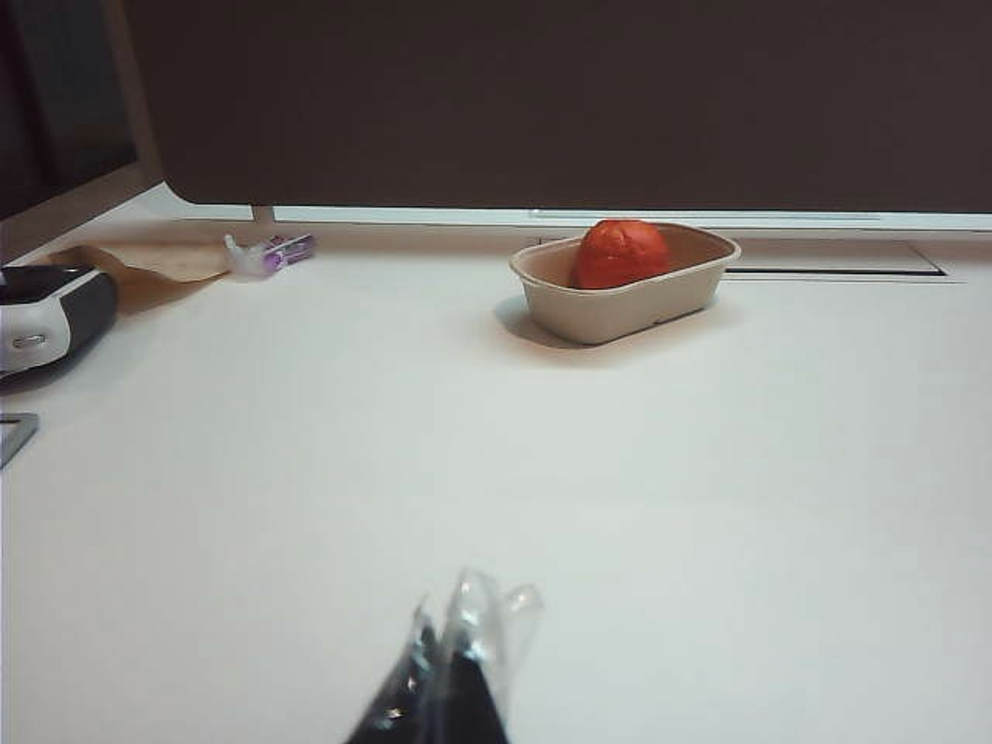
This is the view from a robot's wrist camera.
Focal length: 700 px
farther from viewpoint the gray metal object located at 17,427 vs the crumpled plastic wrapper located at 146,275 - The crumpled plastic wrapper.
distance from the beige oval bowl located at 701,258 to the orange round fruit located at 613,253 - 10.6 cm.
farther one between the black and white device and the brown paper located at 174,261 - The brown paper.
